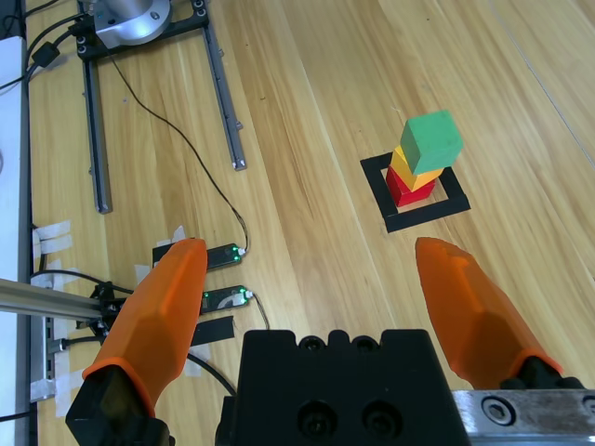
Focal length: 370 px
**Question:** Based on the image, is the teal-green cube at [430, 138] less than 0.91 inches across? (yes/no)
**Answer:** no

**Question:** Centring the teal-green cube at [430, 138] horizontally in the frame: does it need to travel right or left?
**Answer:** left

